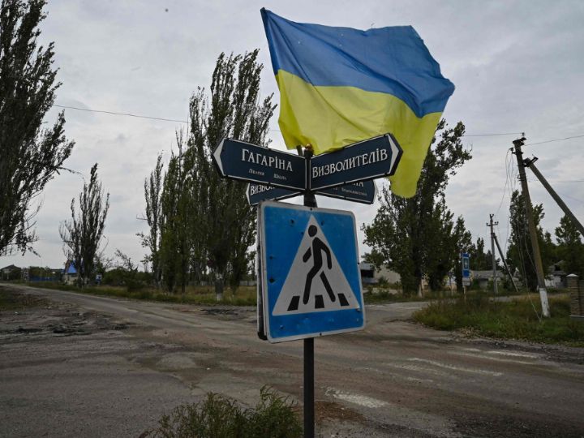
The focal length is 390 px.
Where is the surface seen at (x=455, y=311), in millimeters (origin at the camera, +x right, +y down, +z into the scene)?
(5980, 3402, 14485)

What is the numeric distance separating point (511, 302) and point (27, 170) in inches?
932

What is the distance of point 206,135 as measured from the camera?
23620mm

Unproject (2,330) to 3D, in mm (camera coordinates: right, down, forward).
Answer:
(-7812, 3013, 10479)

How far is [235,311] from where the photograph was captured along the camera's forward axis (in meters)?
17.4

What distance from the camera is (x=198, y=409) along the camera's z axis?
14.4 ft

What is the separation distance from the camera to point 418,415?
4383mm

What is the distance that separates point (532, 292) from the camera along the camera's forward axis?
3757 cm

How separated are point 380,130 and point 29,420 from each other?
14.9 ft

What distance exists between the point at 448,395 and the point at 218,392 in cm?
306

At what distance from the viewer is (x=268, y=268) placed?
6.30 ft

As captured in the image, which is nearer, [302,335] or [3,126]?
[302,335]

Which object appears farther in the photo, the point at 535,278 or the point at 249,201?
the point at 535,278

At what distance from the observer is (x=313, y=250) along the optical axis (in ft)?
7.10

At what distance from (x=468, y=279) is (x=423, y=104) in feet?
49.6

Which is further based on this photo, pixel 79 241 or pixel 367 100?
pixel 79 241

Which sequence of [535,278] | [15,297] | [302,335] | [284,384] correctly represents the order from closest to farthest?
1. [302,335]
2. [284,384]
3. [15,297]
4. [535,278]

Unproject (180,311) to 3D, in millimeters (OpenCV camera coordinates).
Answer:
(-4951, 4085, 17341)

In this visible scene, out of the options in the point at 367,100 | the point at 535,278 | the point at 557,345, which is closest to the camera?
the point at 367,100

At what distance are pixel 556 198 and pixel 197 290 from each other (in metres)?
26.3

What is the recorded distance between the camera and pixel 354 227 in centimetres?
249

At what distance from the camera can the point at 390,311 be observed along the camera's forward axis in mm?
18721

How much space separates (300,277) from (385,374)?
201 inches
